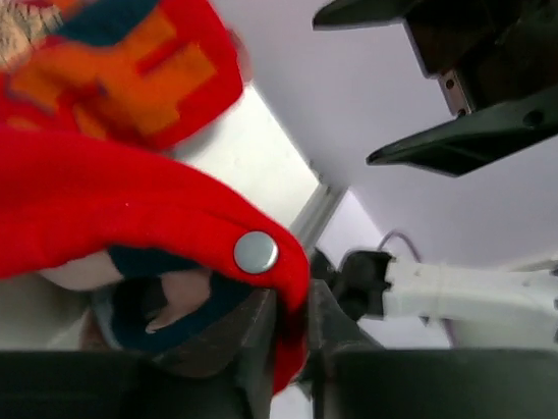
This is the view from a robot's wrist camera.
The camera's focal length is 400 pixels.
From where the picture was taken, the round metal snap is about 0.132 meters away.
The round metal snap is approximately 0.015 meters in width.
